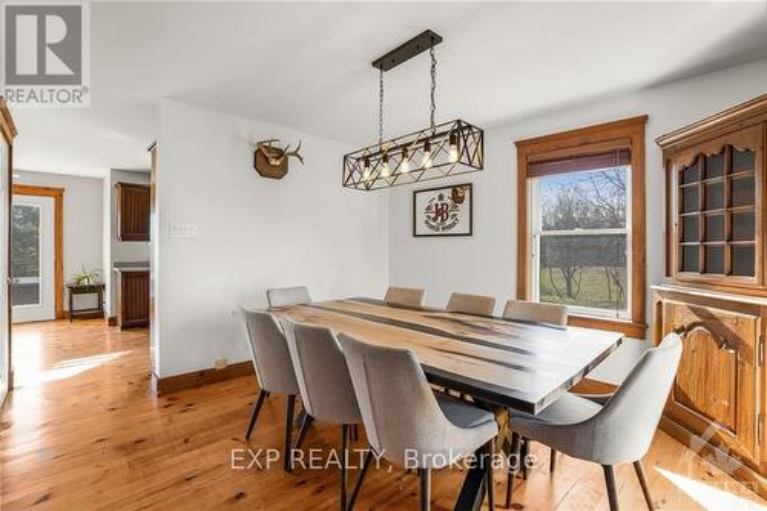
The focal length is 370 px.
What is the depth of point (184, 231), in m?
3.189
